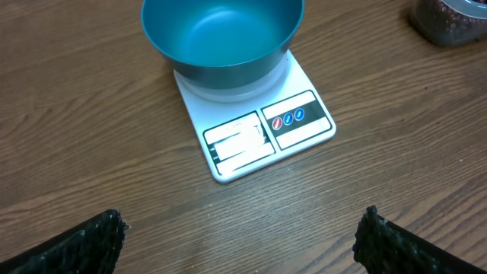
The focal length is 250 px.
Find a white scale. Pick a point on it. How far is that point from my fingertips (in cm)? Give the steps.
Where the fingertips would meet: at (241, 225), depth: about 9.5 cm
White scale: at (262, 120), depth: about 28.7 cm
Ahead = object depth - fingertip depth = 28.7 - 9.5 = 19.2 cm
Right of the fingertips: about 2.2 cm
Down from the fingertips: about -5.3 cm
Straight-line distance = sqrt(ahead^2 + right^2 + down^2) = sqrt(19.2^2 + 2.2^2 + (-5.3)^2) = 20.0 cm
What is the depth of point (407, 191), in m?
0.267
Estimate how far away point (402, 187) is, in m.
0.269
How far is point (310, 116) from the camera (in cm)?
29.0
